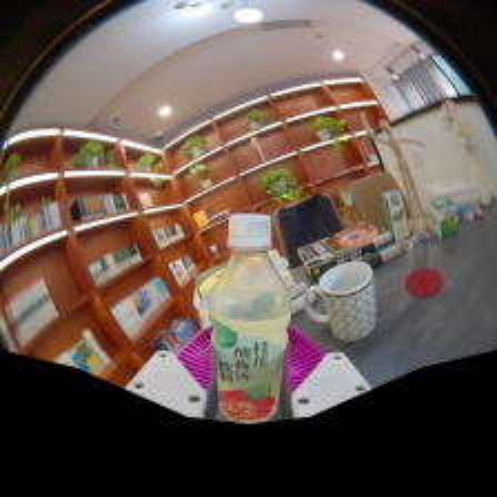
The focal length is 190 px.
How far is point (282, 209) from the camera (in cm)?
104.9
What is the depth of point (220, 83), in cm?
159.5
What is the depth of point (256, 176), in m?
2.366
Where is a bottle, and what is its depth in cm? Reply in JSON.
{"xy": [247, 318], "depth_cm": 9.6}
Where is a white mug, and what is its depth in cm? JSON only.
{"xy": [345, 298], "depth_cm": 20.6}
